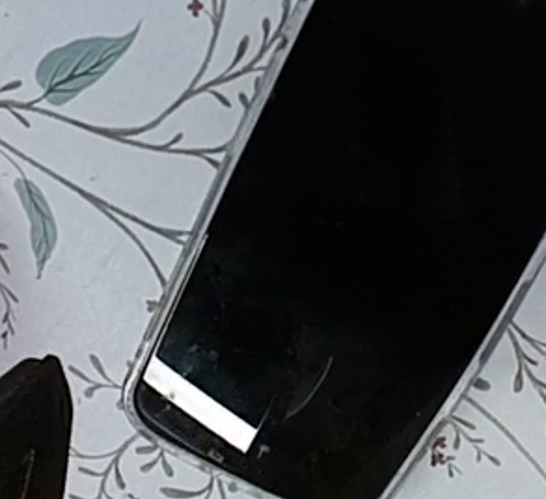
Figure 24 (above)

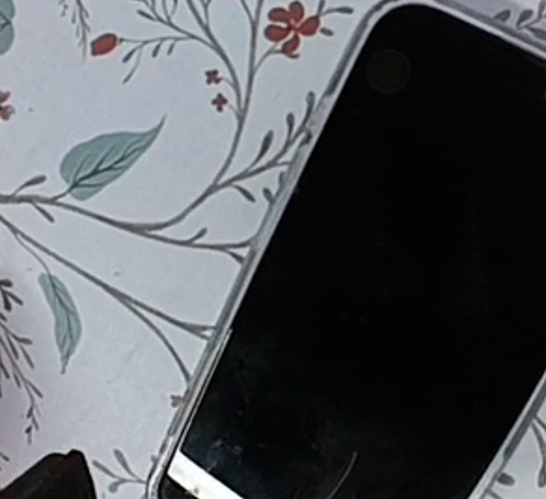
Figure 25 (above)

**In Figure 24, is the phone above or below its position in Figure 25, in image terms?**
above

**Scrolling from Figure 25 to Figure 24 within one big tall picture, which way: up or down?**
down

